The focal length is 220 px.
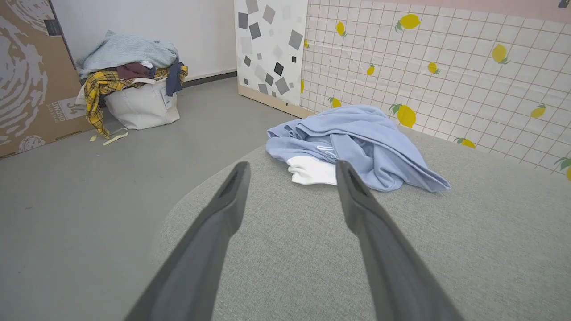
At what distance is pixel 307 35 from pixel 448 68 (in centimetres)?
63.8

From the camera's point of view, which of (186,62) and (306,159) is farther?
(186,62)

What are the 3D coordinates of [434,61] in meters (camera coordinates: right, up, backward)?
(0.573, 0.347, -0.807)

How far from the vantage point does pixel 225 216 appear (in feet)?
0.262

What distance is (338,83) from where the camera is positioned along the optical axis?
3.574 ft

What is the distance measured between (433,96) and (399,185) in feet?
2.465

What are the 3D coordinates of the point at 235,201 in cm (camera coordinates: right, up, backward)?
(-1.9, -1.9, -8.6)

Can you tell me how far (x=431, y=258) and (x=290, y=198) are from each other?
0.173 meters

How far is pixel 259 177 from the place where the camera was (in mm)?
345

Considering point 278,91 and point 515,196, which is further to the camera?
point 278,91

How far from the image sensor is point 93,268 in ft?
1.828

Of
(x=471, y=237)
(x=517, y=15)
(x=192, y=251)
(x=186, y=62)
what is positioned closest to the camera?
(x=192, y=251)

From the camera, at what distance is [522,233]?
0.806ft

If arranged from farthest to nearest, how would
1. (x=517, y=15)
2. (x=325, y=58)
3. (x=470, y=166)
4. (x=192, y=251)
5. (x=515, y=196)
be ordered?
(x=325, y=58) → (x=517, y=15) → (x=470, y=166) → (x=515, y=196) → (x=192, y=251)

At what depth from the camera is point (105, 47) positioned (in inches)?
38.42

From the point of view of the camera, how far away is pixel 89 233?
0.642 m

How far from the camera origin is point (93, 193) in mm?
779

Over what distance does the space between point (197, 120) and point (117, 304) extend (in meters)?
0.984

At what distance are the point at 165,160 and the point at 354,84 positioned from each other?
37.15 inches

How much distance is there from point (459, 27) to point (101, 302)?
4.378 ft

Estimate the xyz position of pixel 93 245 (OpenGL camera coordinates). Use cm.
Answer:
(-56.2, -27.3, -61.2)

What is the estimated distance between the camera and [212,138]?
3.688ft

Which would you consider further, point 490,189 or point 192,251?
point 490,189
